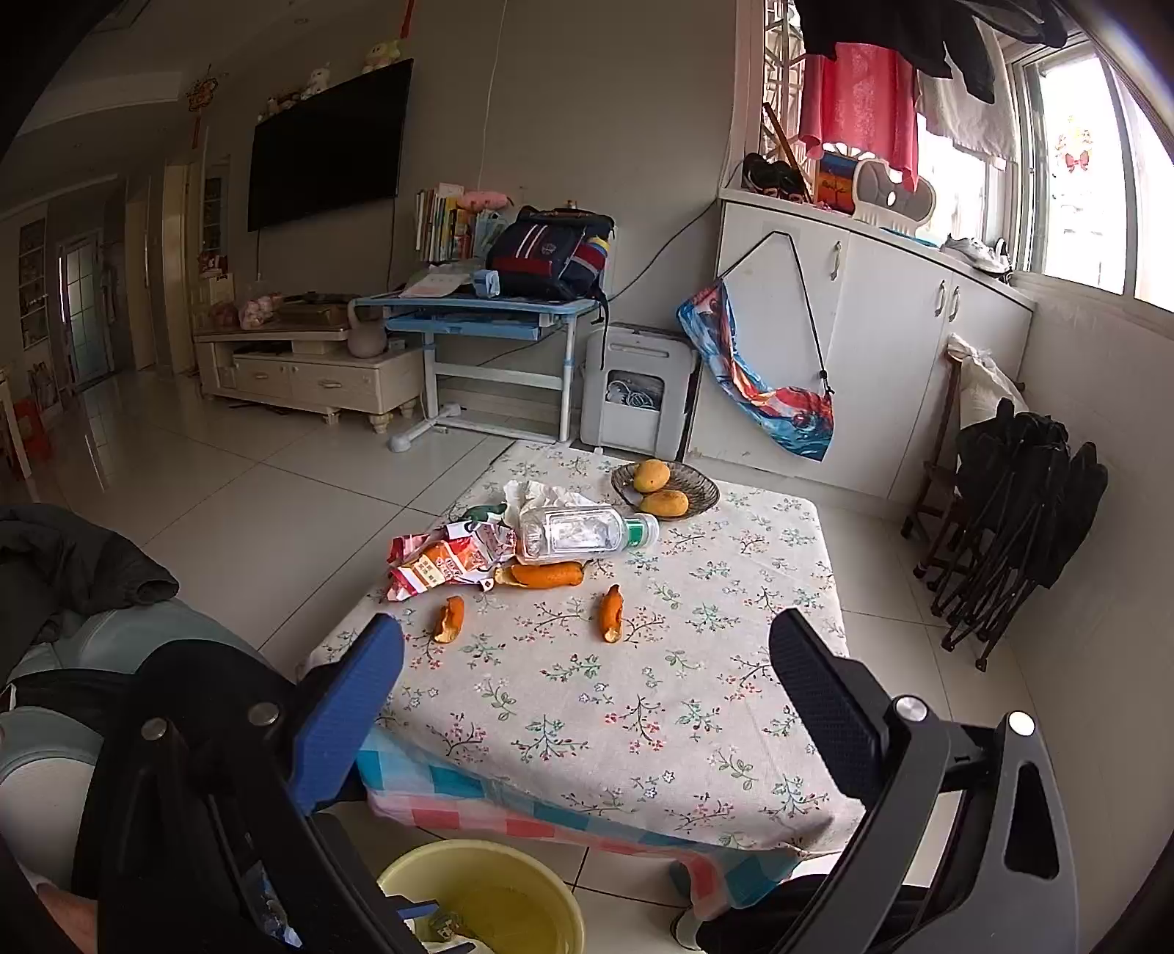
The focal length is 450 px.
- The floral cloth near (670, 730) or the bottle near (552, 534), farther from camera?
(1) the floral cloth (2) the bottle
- 2
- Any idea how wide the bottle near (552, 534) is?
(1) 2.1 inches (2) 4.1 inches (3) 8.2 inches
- 1
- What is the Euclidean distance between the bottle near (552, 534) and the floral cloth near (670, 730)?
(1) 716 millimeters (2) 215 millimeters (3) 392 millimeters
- 2
